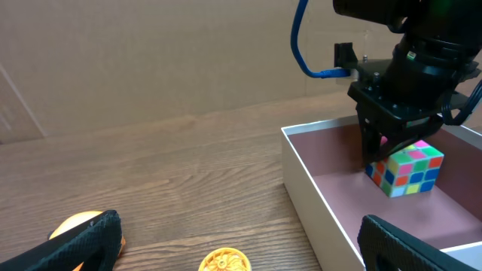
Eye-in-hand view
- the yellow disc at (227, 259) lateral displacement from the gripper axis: Left by 1.4 cm
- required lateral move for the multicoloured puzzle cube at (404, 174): Right
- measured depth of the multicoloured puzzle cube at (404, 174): 28.8 cm
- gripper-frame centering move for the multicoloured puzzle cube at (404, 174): Right by 19.3 cm, down by 9.5 cm
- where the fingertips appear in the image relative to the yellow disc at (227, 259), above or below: Above
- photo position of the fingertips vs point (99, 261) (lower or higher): Higher
